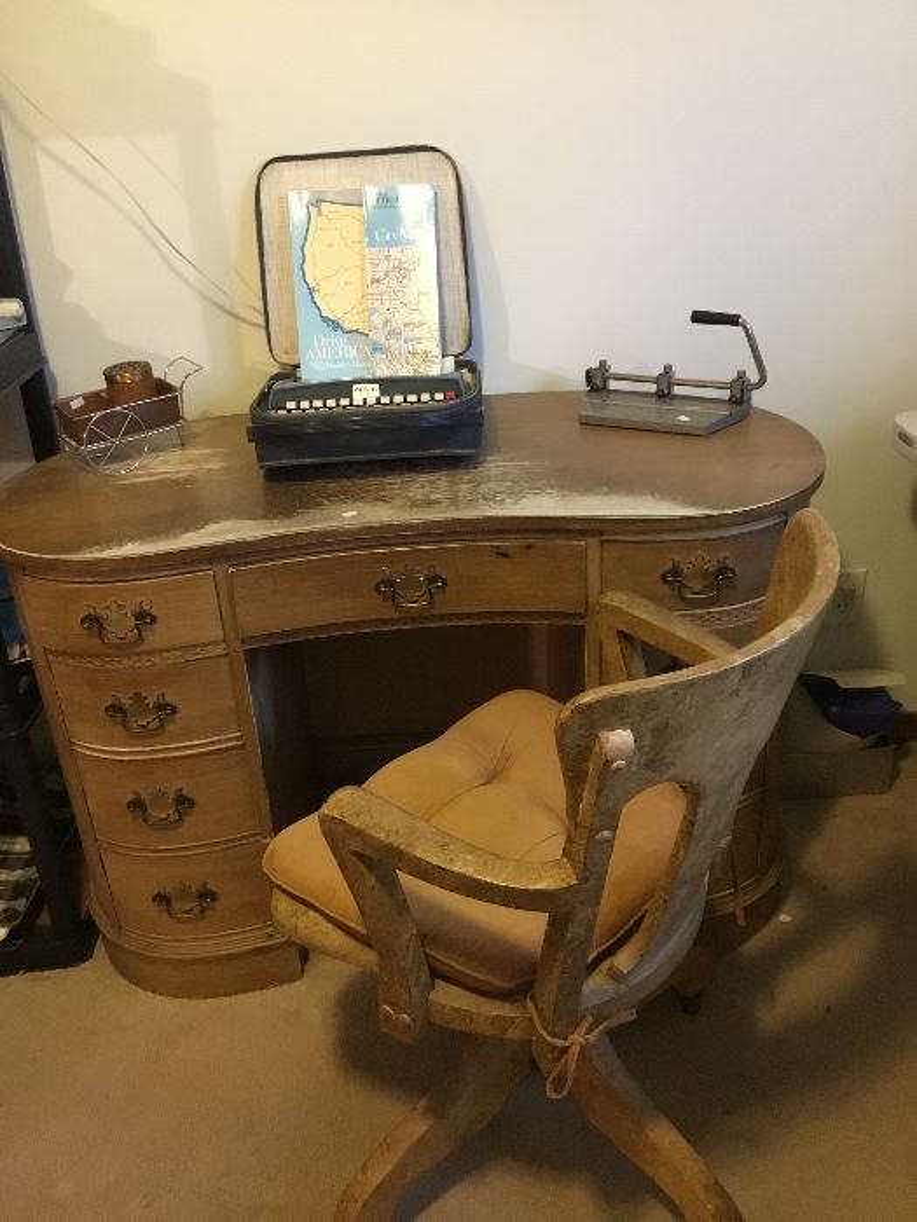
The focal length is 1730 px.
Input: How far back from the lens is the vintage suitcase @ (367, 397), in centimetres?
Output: 217.5 cm
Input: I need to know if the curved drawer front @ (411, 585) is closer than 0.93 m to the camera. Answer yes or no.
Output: No
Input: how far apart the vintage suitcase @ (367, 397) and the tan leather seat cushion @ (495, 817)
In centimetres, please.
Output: 56.4 cm
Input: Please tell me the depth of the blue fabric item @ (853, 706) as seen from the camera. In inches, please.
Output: 102.4 in
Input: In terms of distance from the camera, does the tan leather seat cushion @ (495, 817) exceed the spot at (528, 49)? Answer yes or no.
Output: No
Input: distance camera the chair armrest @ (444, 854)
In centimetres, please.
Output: 170.3 cm
